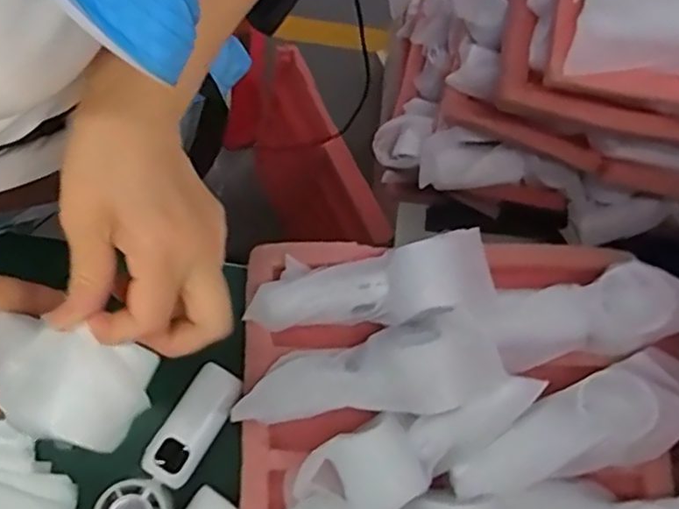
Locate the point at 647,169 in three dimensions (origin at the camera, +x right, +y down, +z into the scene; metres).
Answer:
(0.318, -0.088, 0.677)

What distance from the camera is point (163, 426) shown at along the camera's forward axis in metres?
0.50

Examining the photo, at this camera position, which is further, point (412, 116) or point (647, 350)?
point (412, 116)

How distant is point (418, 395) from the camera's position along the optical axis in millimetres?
478

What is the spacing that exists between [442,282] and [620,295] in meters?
0.14

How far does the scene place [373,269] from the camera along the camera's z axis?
1.665 feet

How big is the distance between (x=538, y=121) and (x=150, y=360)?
492 mm

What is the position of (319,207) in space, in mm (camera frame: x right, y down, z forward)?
(-35, -80, 1063)

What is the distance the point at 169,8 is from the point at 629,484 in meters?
0.49

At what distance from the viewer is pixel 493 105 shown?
65.1 cm

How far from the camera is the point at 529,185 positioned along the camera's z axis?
0.76 m

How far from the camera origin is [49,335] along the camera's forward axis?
29.5 centimetres

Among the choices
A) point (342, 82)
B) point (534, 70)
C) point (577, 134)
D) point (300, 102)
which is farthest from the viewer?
point (342, 82)

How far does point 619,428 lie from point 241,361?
0.955 feet

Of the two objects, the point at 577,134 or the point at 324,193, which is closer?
the point at 577,134

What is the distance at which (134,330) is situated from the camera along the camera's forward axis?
29.3 centimetres

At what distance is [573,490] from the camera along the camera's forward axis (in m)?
0.49

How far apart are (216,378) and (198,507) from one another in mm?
103

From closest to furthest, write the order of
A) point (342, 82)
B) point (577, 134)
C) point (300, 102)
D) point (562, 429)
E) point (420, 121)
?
1. point (562, 429)
2. point (577, 134)
3. point (420, 121)
4. point (300, 102)
5. point (342, 82)

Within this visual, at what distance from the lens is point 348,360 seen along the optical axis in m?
0.50

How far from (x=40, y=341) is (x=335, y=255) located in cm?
27.8

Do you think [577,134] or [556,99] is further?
[577,134]

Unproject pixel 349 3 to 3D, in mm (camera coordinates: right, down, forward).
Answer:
(20, -558, 1405)
